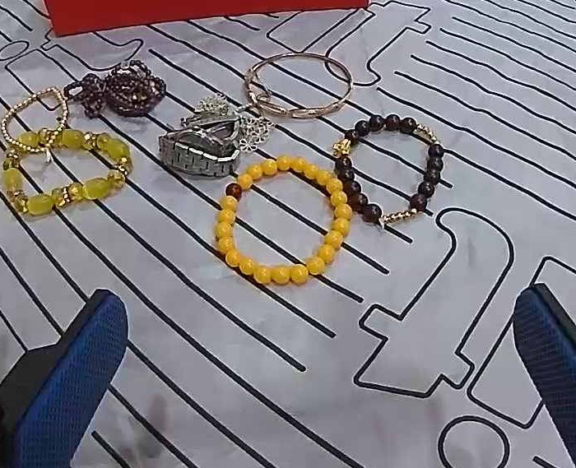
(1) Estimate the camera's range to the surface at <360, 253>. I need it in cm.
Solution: 21.6
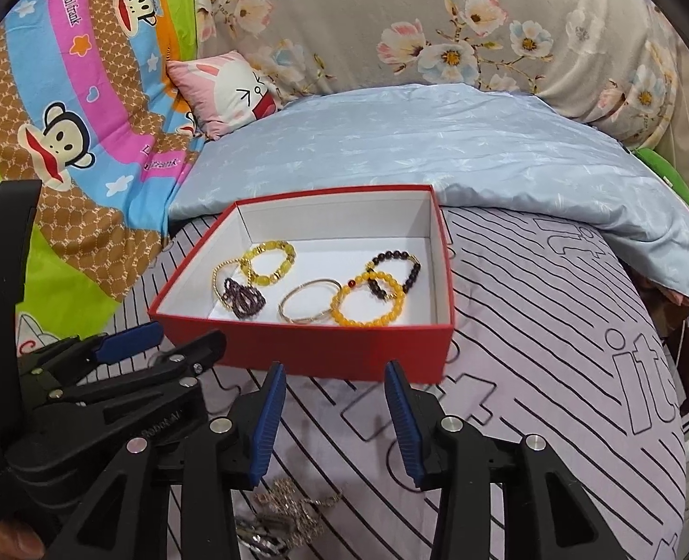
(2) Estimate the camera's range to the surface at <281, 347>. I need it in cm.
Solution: 18.5
